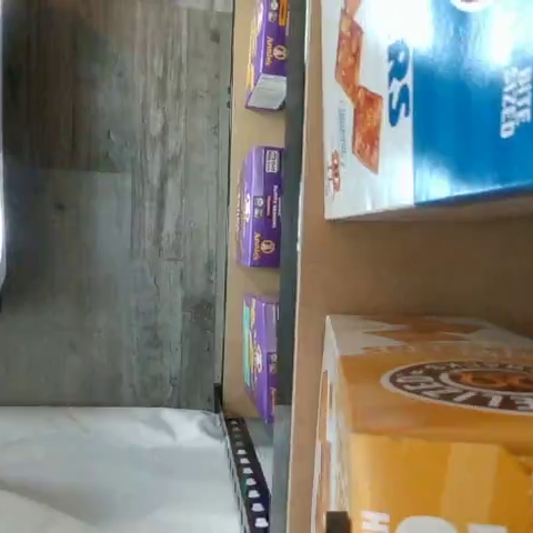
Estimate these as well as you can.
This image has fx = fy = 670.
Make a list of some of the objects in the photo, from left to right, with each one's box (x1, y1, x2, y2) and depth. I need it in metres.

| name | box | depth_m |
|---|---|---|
| purple box | [237, 147, 283, 268] | 0.765 |
| purple box | [243, 295, 279, 423] | 0.800 |
| purple box | [245, 0, 288, 110] | 0.766 |

